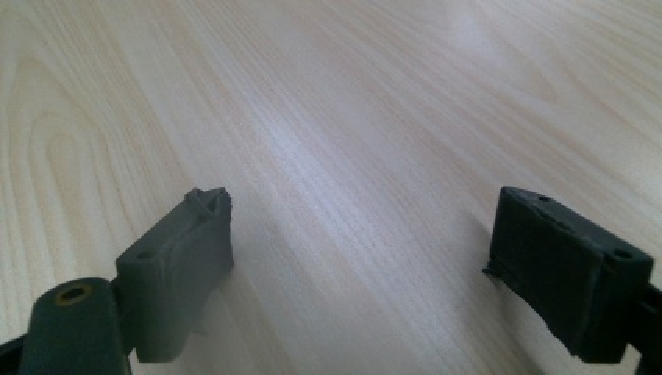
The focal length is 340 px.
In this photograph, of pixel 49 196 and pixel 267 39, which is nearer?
pixel 49 196

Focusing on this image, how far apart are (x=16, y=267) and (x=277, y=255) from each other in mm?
79

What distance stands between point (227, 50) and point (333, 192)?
0.084 metres

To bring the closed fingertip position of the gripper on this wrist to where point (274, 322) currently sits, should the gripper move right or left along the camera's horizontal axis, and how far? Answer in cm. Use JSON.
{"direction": "left", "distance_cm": 2.5}

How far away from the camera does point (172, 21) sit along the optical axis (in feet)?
0.520

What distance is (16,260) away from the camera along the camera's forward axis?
104 millimetres

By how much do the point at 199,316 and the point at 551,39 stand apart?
0.587 ft

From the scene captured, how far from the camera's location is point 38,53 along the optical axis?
5.85 inches

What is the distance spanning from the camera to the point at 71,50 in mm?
150

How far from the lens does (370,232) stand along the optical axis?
108 mm

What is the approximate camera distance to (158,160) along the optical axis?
0.121 meters

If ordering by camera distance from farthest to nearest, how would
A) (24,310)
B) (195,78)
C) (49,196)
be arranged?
(195,78) > (49,196) > (24,310)

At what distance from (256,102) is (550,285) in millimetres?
112

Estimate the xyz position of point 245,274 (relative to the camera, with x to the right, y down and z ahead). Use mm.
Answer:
(-25, 26, 102)

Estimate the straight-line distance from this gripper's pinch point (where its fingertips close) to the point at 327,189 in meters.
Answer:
0.012

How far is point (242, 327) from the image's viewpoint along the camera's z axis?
0.094 meters

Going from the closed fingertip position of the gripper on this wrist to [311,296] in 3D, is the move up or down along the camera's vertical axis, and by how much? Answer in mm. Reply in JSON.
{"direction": "down", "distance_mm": 25}

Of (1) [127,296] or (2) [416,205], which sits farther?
(2) [416,205]

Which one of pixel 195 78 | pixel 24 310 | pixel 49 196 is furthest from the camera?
pixel 195 78

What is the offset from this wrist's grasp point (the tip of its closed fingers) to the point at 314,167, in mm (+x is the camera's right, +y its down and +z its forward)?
(-14, -13, 7)

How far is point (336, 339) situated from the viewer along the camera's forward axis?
0.093 metres

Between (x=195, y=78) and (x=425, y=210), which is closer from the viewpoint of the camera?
(x=425, y=210)

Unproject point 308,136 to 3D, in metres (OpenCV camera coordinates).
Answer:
(-0.008, -0.019, 0.126)

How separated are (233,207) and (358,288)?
0.048m

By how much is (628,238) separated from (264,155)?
4.80 inches

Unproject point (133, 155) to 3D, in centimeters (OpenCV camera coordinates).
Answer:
(-7.1, -1.1, 12.2)

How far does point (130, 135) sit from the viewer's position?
0.416ft
